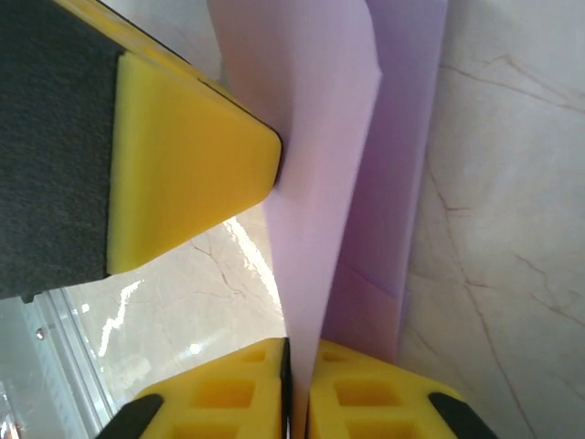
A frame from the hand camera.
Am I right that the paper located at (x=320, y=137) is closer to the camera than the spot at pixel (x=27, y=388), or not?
yep

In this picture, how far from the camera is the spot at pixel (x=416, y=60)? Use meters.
0.068

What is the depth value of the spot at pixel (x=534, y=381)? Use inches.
2.5

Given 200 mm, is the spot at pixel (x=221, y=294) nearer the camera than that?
yep

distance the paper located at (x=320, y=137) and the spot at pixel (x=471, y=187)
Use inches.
1.3

